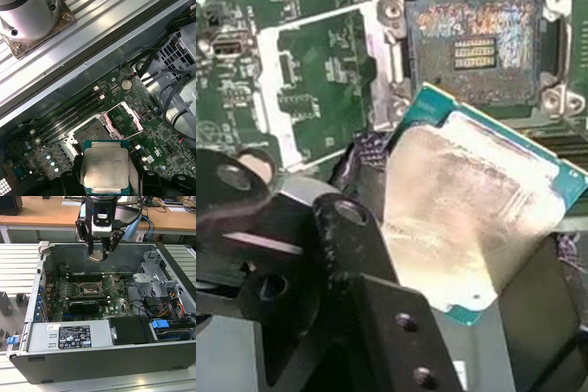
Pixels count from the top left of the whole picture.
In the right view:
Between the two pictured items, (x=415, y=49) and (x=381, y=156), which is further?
(x=415, y=49)

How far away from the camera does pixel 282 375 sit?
0.101m

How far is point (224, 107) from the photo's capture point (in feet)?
1.040

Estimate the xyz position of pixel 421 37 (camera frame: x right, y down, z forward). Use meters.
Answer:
(0.013, -0.069, 0.291)

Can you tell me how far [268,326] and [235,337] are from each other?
0.599 ft

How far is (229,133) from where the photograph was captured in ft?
1.060

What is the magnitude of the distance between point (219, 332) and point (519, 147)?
193mm

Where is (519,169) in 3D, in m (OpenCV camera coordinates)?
(0.028, -0.006, 0.141)

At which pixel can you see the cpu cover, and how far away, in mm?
(324, 73), 306 mm

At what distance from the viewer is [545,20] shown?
286 millimetres

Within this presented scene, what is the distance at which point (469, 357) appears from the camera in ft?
0.851

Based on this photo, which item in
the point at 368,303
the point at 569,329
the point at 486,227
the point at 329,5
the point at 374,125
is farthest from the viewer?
the point at 374,125

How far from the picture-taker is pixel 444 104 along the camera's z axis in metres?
0.137

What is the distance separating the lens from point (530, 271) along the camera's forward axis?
149 mm

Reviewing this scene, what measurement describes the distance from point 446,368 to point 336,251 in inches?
1.12

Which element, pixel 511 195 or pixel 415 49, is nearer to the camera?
pixel 511 195

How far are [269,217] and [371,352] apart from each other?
0.041 meters

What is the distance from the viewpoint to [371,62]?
302 millimetres
